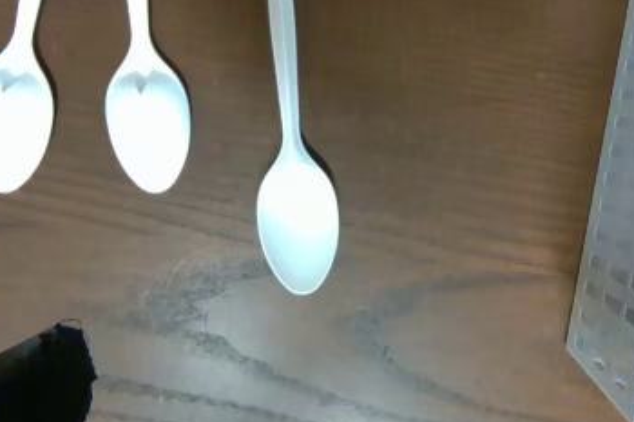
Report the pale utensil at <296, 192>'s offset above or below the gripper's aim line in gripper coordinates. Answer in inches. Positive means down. 2.7
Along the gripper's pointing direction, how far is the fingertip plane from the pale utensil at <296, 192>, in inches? 6.7
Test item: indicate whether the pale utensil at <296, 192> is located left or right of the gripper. left
